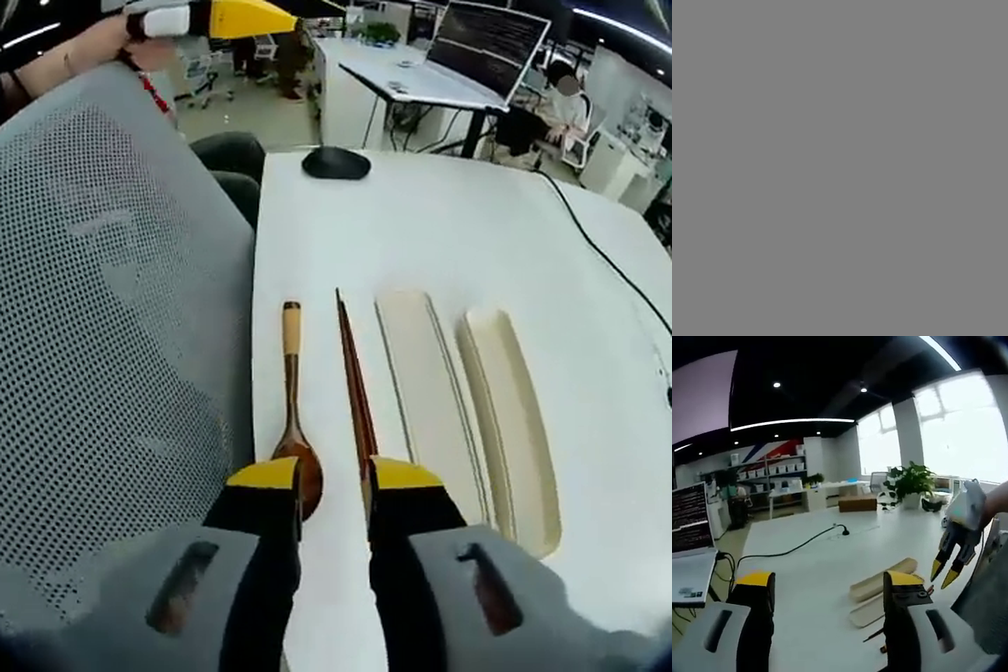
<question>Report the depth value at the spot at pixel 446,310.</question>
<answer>About 28.3 cm</answer>
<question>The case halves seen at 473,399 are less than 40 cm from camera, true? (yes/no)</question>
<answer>Yes</answer>
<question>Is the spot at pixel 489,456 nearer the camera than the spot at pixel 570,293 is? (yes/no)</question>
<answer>Yes</answer>
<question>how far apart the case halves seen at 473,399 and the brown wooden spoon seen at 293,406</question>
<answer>About 15.5 cm</answer>
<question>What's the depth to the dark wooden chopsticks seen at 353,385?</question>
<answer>About 23.9 cm</answer>
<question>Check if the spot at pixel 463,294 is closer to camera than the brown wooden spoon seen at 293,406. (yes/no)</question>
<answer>No</answer>
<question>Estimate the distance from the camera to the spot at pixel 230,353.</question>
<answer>About 25.4 cm</answer>
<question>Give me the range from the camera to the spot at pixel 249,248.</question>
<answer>About 32.5 cm</answer>
